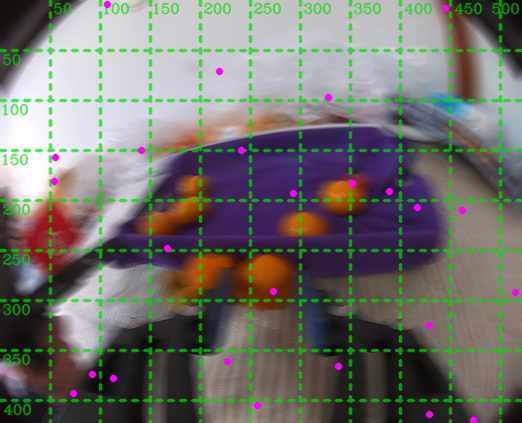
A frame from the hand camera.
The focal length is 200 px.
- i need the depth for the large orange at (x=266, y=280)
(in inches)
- 4.6 in
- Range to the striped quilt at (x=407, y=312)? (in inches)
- 4.1 in
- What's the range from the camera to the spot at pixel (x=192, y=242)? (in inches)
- 6.1 in
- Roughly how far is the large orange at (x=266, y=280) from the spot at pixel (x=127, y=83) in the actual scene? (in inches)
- 24.6 in
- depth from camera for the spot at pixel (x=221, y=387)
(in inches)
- 3.9 in
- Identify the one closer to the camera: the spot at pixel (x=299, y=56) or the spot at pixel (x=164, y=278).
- The spot at pixel (x=164, y=278)
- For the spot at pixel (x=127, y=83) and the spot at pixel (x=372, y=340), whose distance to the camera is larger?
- The spot at pixel (x=127, y=83)
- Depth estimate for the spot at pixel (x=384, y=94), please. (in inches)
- 9.0 in
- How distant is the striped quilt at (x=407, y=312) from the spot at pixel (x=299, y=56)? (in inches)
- 18.1 in
